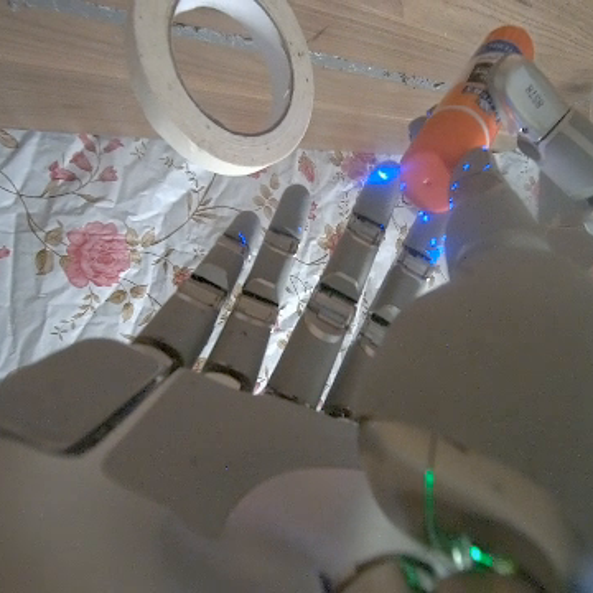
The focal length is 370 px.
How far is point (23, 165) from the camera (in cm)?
43.4
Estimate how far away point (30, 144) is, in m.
0.436
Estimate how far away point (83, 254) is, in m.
0.470
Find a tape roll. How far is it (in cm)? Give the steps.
Pixel: (233, 154)
Edges: (134, 87), (312, 87)
Apparent span = 312 − 134 = 178 px
True span ≈ 11.1 cm
Distance from the camera = focal length × true span / apparent span = 370 × 11.1 / 178 = 23.1 cm
